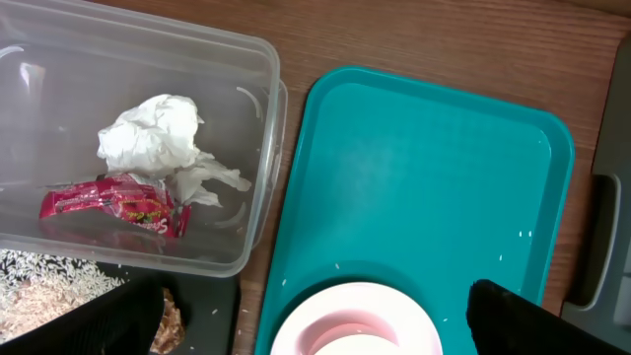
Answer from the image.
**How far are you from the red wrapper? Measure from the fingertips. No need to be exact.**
25 cm

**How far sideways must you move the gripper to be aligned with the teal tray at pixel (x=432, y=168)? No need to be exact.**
right by 13 cm

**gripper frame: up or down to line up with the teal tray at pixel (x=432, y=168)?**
down

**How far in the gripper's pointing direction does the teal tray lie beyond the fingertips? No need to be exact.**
26 cm

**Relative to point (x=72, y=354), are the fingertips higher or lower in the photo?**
higher

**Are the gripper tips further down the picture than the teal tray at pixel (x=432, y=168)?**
yes

